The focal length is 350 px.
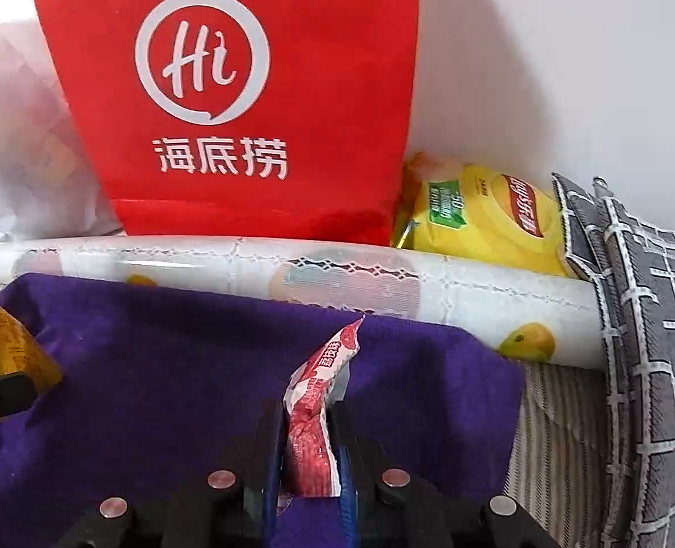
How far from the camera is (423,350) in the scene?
180 mm

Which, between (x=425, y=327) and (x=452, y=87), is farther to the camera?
(x=452, y=87)

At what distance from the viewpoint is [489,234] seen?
0.230 m

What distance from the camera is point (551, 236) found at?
0.800 feet

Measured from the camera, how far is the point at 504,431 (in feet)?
0.507

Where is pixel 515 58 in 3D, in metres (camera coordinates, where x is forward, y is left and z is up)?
(0.212, -0.142, 0.174)

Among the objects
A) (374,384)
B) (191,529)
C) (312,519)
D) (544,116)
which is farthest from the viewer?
(544,116)

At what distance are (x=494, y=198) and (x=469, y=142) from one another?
0.063 meters

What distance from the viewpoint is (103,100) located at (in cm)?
17.3

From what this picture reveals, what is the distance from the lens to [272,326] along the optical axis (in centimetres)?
19.2

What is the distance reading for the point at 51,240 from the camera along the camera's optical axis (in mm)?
214

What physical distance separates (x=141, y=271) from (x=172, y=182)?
0.221 ft

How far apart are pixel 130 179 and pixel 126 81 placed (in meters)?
0.081

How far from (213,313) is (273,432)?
4.56 inches

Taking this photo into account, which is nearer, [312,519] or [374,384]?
[312,519]

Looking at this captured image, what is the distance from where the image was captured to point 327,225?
22.3 centimetres

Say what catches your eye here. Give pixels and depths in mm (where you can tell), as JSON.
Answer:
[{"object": "grey checked cushion", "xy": [670, 382]}, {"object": "cloth", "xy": [172, 360], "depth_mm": 193}, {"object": "red-and-white snack packet", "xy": [318, 400], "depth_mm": 99}, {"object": "red paper bag", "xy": [241, 85], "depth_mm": 164}, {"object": "rolled printed sheet", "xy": [252, 268], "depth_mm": 195}, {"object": "yellow chip bag", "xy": [481, 217], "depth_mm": 237}]

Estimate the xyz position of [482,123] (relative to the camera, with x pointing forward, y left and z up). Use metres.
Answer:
(0.263, -0.124, 0.131)
